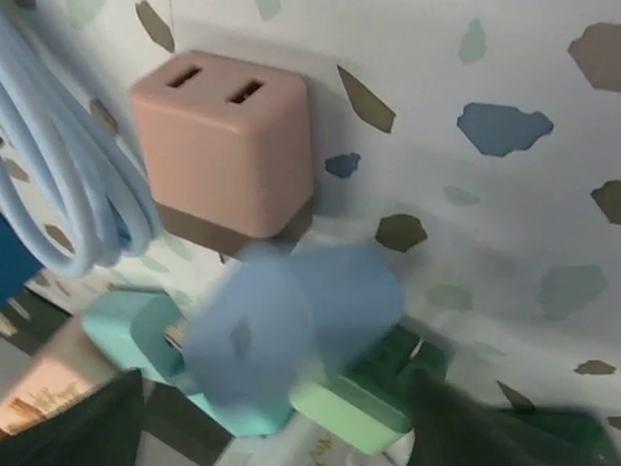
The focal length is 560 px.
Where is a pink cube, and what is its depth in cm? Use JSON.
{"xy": [225, 127], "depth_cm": 12.0}
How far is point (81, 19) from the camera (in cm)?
15.9
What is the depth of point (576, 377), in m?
0.15
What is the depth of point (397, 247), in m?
0.16
